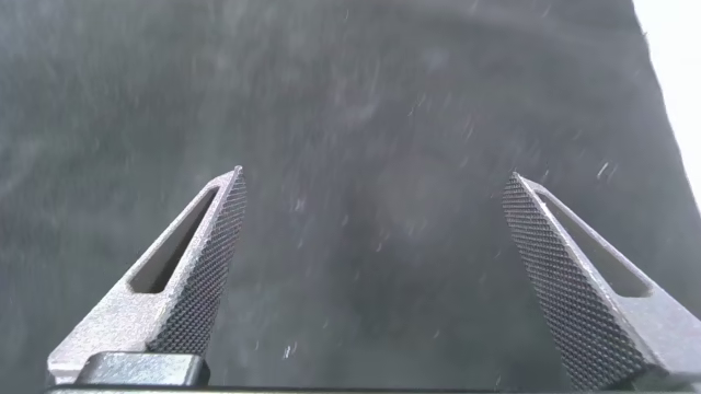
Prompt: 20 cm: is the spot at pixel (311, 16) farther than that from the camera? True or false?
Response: True.

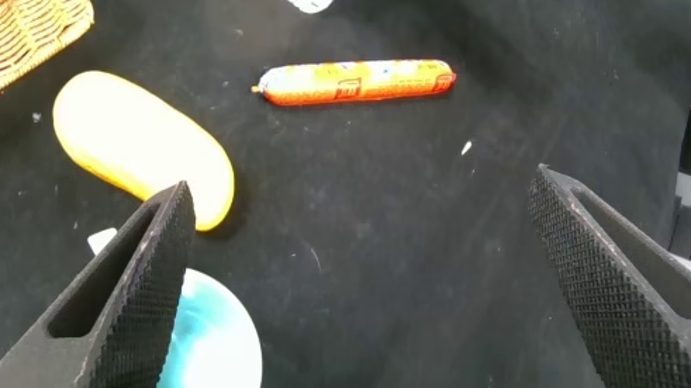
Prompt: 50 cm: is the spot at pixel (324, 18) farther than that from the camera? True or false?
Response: False.

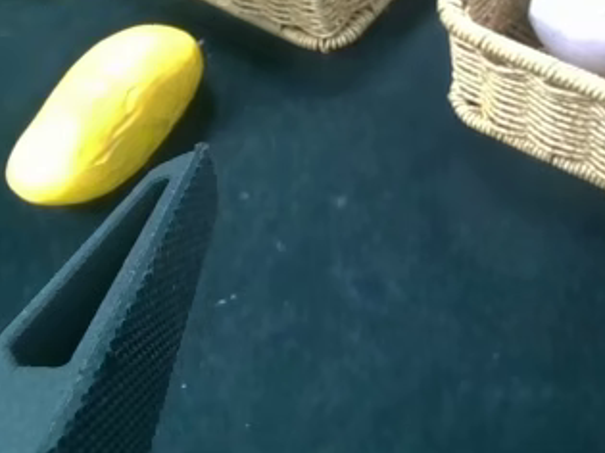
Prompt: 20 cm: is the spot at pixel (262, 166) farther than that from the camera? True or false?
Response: True.

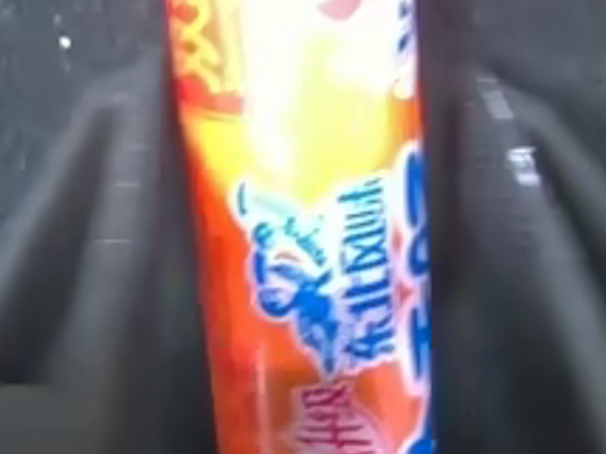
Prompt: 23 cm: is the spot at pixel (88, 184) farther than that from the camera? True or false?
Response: False.

